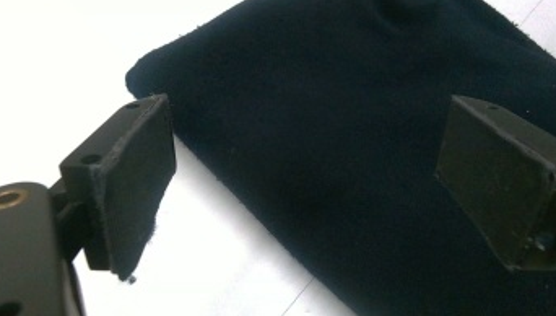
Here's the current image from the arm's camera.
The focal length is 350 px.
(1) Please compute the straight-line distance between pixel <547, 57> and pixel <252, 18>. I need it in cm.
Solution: 21.5
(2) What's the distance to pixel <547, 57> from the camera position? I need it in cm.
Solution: 25.0
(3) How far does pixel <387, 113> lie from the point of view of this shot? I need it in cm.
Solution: 22.1
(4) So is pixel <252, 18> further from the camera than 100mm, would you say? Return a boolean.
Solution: True
